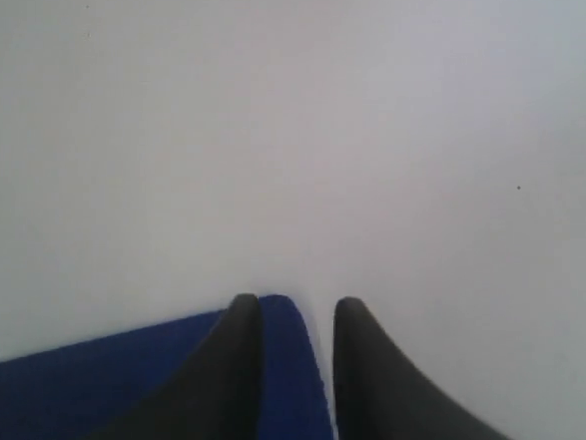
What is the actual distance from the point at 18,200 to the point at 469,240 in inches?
7.15

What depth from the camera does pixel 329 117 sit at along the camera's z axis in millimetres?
219

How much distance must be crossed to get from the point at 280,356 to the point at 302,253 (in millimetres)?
41

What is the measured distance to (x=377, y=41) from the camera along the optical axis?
0.771ft

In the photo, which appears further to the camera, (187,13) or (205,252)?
(187,13)

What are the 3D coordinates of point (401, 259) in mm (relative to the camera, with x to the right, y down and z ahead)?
(45, 16, 202)

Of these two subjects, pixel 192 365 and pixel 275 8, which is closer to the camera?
pixel 192 365

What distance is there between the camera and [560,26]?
0.825 ft

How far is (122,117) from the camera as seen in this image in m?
0.207

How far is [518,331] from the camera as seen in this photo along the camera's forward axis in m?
0.199

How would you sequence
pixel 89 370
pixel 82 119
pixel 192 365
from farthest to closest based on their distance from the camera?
pixel 82 119 → pixel 89 370 → pixel 192 365

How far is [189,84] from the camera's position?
8.50 inches

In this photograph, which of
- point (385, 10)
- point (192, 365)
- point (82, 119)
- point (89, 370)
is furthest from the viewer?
point (385, 10)

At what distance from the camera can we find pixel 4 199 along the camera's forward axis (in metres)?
0.191

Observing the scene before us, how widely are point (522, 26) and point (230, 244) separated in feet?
0.611

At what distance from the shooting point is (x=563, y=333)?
0.201 metres

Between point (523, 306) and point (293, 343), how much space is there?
0.096m

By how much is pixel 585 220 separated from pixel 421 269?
8.1 cm

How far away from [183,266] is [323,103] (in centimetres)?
9.5

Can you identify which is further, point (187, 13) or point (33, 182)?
point (187, 13)

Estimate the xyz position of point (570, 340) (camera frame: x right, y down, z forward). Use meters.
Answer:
(0.112, 0.048, 0.200)

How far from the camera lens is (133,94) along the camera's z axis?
8.31 inches

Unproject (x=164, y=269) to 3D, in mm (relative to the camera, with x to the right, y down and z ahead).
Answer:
(-49, 19, 190)
